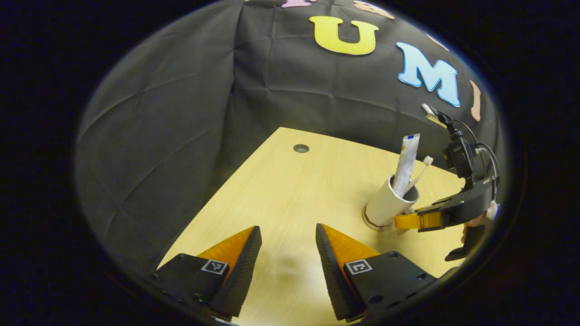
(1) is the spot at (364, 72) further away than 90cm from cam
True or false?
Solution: False
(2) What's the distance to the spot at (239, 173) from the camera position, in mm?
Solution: Approx. 384mm
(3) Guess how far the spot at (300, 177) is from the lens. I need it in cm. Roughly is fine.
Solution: Approx. 39cm
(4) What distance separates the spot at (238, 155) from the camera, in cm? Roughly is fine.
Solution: Approx. 100cm
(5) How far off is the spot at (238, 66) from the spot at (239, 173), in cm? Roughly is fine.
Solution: Approx. 76cm
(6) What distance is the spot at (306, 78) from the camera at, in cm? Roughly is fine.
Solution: Approx. 59cm
